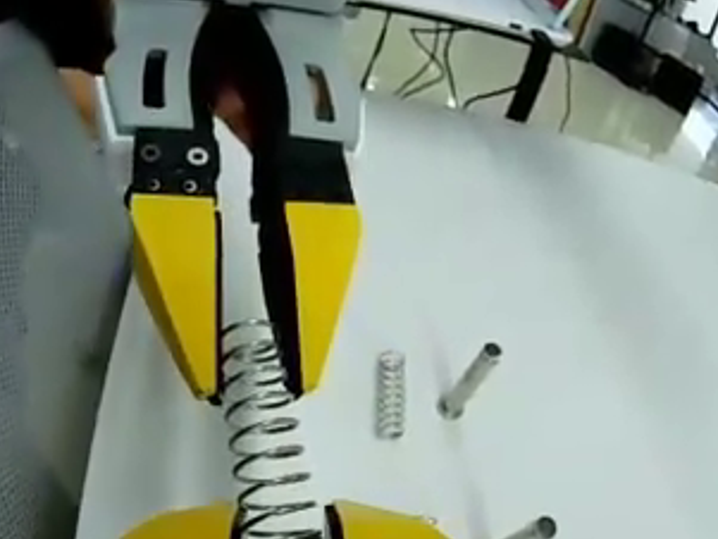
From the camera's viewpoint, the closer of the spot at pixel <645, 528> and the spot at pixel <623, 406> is the spot at pixel <645, 528>.
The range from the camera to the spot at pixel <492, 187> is 49.2cm.
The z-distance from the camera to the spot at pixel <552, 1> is 45.6cm.
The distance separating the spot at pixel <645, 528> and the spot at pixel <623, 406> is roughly 9.4cm.
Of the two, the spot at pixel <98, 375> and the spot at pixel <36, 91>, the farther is the spot at pixel <98, 375>.
